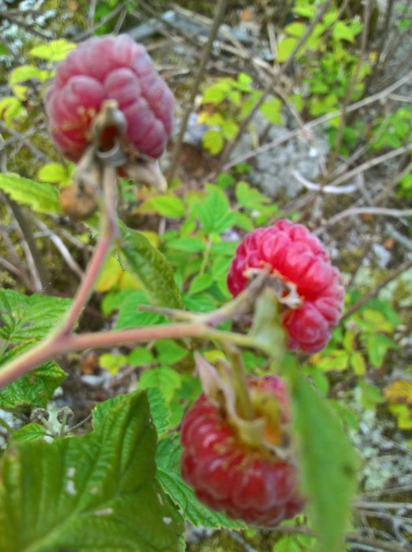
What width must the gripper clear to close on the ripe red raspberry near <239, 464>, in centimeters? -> 1.5 cm
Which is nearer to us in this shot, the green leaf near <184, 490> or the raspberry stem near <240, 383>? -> the raspberry stem
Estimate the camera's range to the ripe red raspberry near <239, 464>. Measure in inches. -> 3.6 in
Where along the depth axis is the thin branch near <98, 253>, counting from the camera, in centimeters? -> 8.3 cm
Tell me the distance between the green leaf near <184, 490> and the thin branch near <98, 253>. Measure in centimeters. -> 5.7 cm
